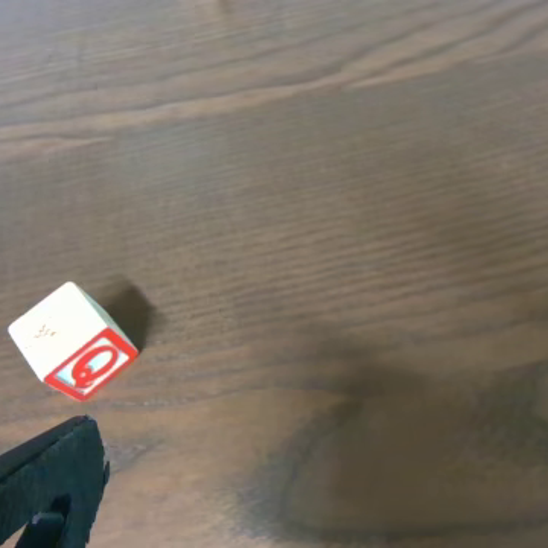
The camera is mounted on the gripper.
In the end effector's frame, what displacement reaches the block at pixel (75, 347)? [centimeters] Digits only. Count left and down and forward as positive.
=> (10.0, 3.3, 8.5)
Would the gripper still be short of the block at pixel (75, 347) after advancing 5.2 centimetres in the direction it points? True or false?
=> true
